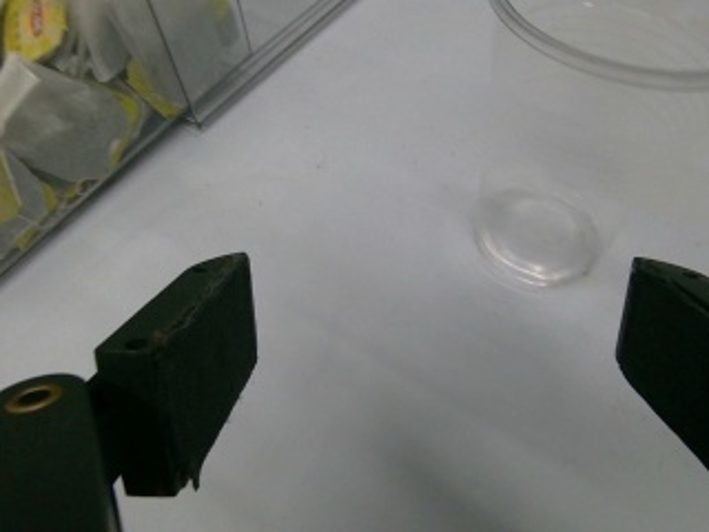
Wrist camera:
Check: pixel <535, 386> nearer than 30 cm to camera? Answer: yes
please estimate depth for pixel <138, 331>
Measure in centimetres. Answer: The depth is 7.0 cm.
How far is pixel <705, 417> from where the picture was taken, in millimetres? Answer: 70 mm or so.
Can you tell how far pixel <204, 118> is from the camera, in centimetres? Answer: The camera is 22.4 cm from pixel <204, 118>.
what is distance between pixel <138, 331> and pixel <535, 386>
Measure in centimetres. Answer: It comes to 12.3 cm.
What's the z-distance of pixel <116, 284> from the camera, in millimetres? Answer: 182 mm, roughly.
